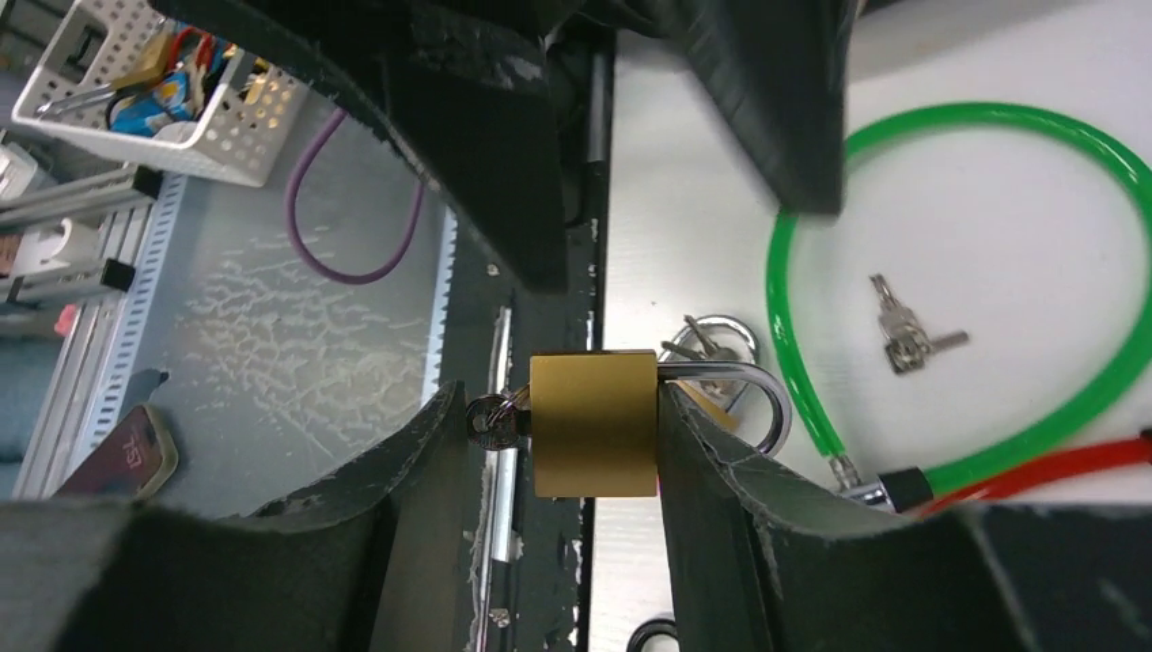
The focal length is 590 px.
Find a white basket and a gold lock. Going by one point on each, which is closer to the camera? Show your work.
White basket: at (230, 150), depth ~ 51.6 cm
Gold lock: at (594, 387), depth ~ 14.3 cm
Comparison: 14.3 < 51.6
Closer: gold lock
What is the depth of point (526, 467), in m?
0.378
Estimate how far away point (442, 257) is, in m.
0.453
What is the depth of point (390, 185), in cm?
49.9
